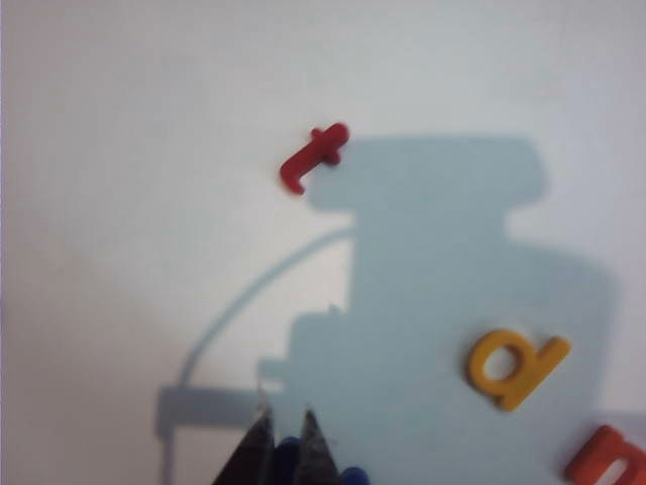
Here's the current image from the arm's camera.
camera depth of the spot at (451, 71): 0.169 m.
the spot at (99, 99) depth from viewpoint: 0.188 m.
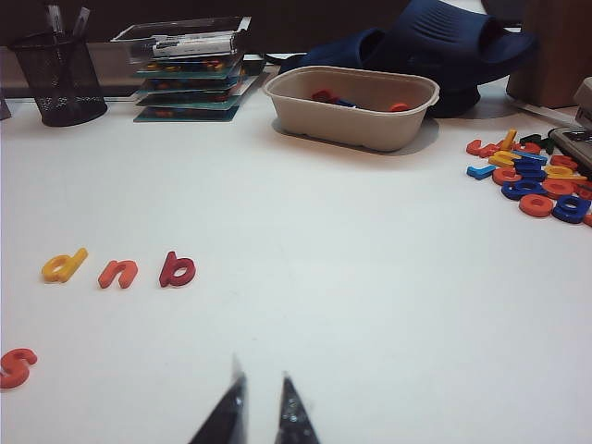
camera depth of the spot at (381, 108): 0.506 m.
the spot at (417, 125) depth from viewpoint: 0.429 m.
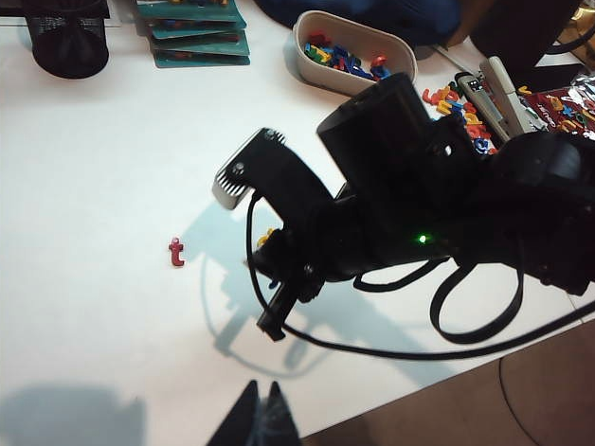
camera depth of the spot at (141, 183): 0.492 m.
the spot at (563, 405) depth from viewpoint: 1.355 m.
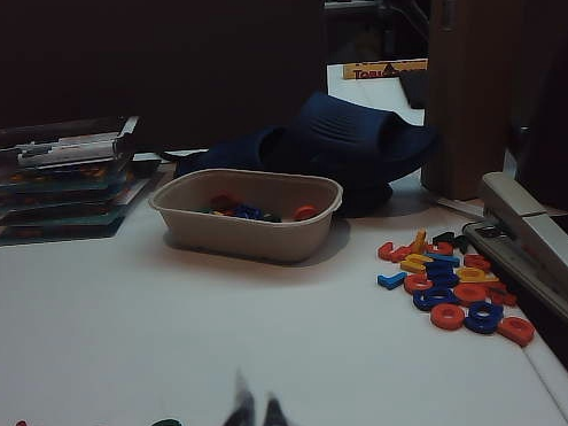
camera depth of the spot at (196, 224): 0.495 m.
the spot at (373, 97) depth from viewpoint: 1.052 m.
